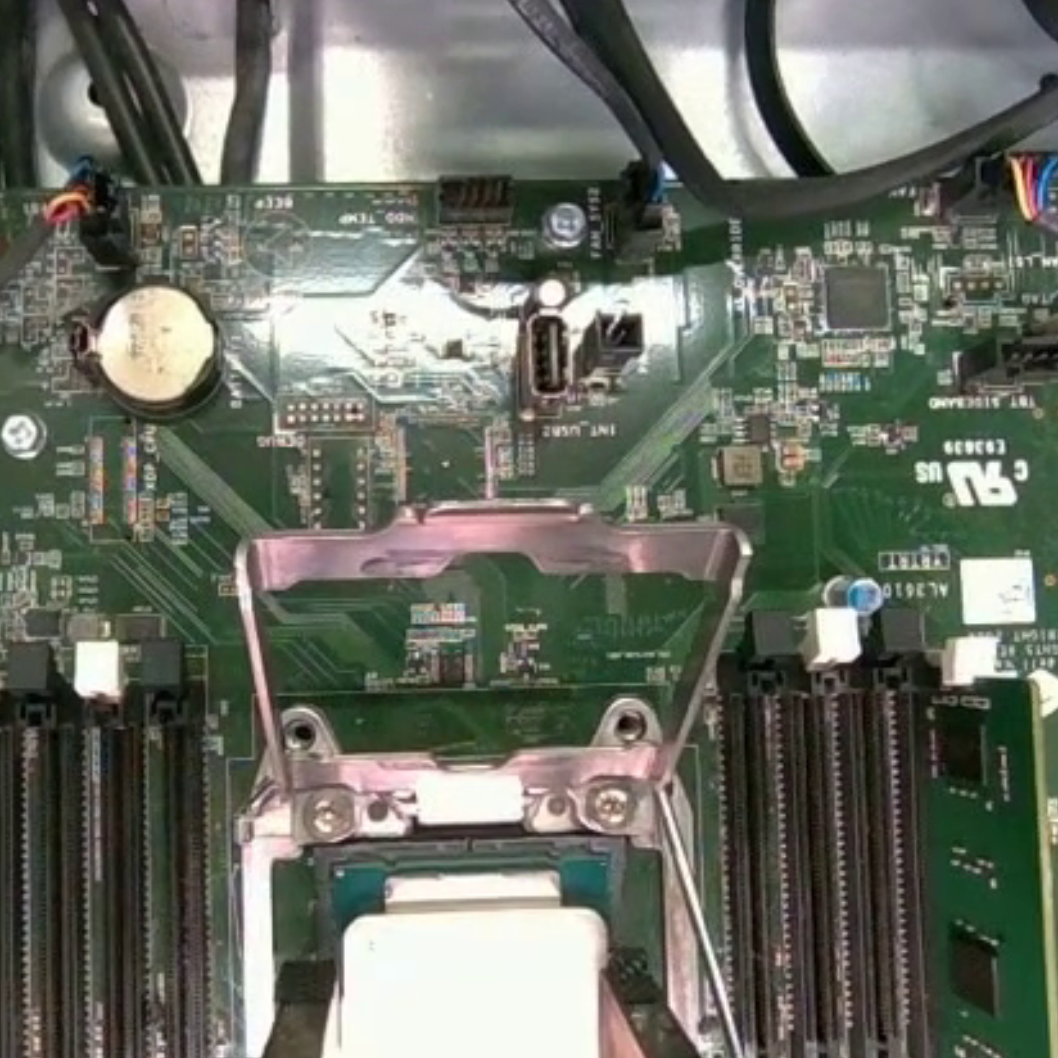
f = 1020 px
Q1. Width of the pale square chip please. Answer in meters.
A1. 0.013m

